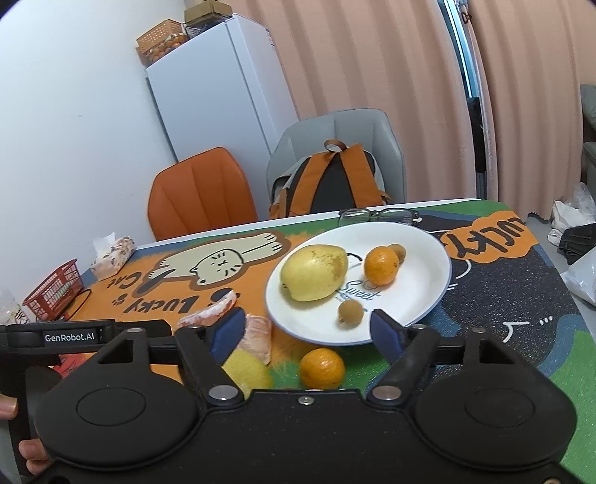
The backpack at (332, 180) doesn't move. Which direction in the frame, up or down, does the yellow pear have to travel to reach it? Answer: Up
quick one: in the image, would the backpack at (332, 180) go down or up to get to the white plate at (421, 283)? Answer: Down
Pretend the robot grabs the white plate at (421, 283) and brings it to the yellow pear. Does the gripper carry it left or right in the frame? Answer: Left
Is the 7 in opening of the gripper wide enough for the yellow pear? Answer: Yes
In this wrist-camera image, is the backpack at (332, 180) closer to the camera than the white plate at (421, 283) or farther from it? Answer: Farther
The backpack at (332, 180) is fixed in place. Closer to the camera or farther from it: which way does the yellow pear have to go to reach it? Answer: Farther
